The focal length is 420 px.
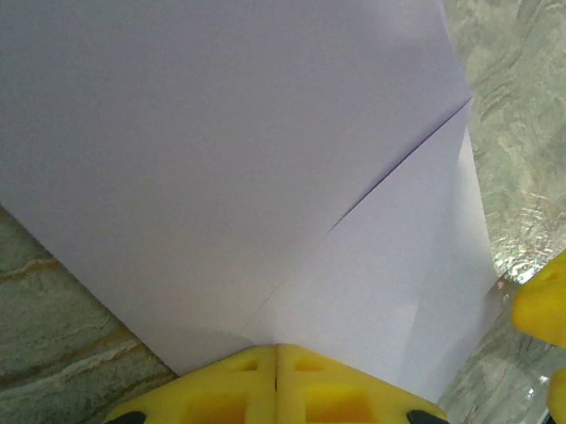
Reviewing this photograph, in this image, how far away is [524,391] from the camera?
0.213m

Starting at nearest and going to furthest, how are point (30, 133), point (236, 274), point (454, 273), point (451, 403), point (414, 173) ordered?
1. point (30, 133)
2. point (236, 274)
3. point (414, 173)
4. point (454, 273)
5. point (451, 403)

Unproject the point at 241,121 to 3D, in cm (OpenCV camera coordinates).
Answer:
(-0.7, -1.6, 7.5)

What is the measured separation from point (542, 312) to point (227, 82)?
13.4 centimetres

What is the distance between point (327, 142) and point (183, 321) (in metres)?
0.046

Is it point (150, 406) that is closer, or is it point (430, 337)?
point (150, 406)

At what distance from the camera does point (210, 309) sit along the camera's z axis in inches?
3.17

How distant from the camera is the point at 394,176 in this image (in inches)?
4.14

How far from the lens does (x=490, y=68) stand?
121 millimetres

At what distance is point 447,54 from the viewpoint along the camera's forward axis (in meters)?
0.107

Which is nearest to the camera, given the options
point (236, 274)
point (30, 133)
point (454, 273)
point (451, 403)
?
point (30, 133)

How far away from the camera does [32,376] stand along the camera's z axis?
63 mm

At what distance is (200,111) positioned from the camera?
69 millimetres

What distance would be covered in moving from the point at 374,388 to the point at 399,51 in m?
0.071

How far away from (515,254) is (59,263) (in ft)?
0.524

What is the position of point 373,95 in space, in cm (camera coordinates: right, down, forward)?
(2.0, -2.6, 9.4)

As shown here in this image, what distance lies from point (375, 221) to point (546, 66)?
0.295 feet

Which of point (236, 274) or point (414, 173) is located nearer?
point (236, 274)

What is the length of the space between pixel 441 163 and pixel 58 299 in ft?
0.325

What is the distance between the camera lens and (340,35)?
84mm

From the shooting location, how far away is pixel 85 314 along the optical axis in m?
0.065

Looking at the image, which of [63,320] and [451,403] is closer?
[63,320]

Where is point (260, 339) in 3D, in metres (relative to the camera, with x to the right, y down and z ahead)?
(-0.005, 0.028, 0.090)
